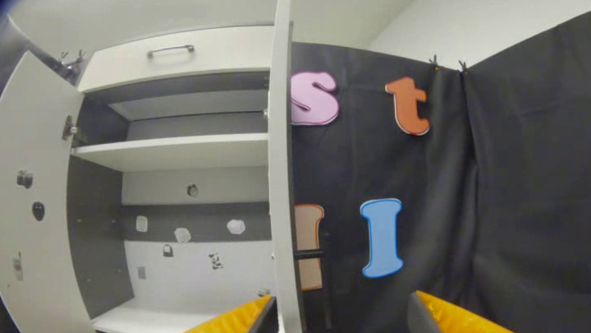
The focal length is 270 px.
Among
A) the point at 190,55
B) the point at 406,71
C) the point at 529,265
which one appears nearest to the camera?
the point at 190,55

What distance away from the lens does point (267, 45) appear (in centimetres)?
49.8

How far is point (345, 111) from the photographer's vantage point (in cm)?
90.8

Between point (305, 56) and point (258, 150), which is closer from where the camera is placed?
point (258, 150)

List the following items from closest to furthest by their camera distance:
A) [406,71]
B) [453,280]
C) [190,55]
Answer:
[190,55] → [453,280] → [406,71]

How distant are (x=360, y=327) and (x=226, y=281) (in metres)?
0.506

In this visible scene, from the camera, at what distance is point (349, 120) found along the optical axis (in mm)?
904

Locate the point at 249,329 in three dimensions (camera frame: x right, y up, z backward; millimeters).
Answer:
(-26, -88, -104)

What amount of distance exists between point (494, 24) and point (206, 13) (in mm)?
2102

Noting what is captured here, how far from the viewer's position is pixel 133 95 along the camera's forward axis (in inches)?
21.52

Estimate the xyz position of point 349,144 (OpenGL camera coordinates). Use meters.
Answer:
(0.182, 0.088, -0.887)

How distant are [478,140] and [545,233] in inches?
20.97

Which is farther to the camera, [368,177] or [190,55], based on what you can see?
[368,177]

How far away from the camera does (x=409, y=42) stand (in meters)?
1.713

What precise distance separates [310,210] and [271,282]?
0.285 m

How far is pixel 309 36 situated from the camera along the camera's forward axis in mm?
2372

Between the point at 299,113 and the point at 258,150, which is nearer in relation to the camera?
the point at 258,150

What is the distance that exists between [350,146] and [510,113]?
2.230 ft

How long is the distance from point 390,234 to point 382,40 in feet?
6.935

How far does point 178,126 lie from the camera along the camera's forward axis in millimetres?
743

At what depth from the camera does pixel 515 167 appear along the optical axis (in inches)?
28.67

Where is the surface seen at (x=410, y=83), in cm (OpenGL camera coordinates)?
(47.0, 41.0, -98.8)

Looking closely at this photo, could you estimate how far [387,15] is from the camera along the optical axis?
6.448 ft
